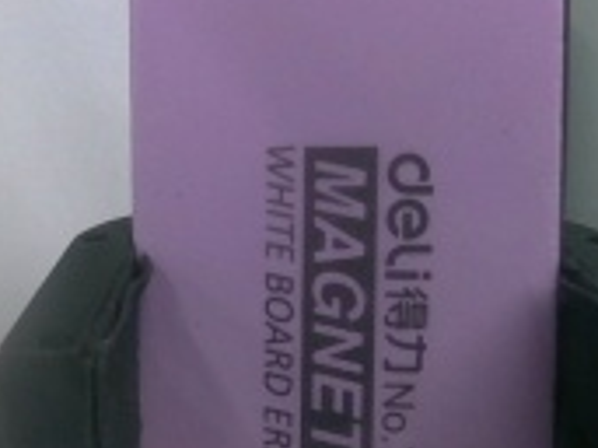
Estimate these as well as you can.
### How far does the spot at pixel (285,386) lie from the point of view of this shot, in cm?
I'd estimate 8.1cm.

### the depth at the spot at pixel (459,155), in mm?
Its depth is about 80mm.

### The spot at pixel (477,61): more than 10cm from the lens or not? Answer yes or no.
no

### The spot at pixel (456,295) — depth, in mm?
Roughly 80mm from the viewpoint.

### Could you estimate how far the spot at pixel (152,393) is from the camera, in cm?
I'd estimate 8.3cm.

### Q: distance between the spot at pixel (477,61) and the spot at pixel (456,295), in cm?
About 2.4cm apart.

